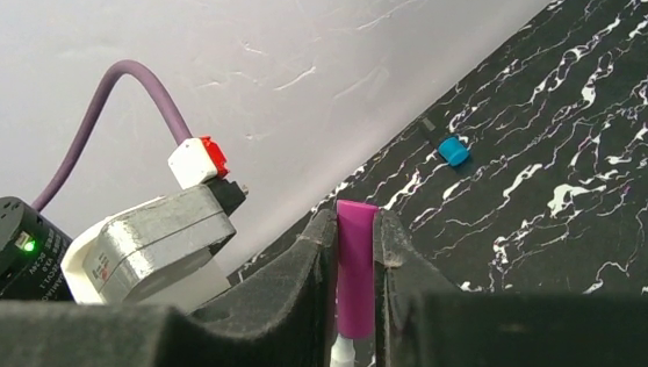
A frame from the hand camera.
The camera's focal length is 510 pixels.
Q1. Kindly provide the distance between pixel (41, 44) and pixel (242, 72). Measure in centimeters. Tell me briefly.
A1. 20.5 centimetres or so.

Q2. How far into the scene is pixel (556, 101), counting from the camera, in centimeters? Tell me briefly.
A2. Looks like 54.8 centimetres.

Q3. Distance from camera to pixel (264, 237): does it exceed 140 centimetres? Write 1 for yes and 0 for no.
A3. 0

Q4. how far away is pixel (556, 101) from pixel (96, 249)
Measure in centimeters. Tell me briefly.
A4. 51.7 centimetres

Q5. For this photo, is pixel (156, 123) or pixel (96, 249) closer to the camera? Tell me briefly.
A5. Going with pixel (96, 249).

